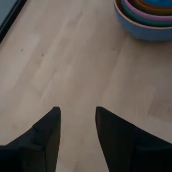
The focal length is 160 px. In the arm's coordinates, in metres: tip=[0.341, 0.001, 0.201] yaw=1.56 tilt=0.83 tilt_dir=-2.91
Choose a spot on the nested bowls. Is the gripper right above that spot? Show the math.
Nested bowls: pixel (164, 12)
Where the gripper would land: (99, 144)
Error right in the image: about 0.130 m
Error up in the image: about 0.188 m
Image right, in the arm's axes = (cos(yaw), sin(yaw)) = (cos(1.56), sin(1.56)) = (0.011, 1.000)
Image up, in the arm's axes = (-sin(yaw), cos(yaw)) = (-1.000, 0.011)
Move = error right * image right + error up * image up = 0.130 * (0.011, 1.000) + 0.188 * (-1.000, 0.011) = (-0.187, 0.132) m
Goal = tip + move = (0.341, 0.001) + (-0.187, 0.132) = (0.154, 0.133) m
Distance to move = sqrt((-0.187)^2 + 0.132^2) = 0.229 m
Lined up (within 0.02 m)? 0.229 >= 0.02, so no
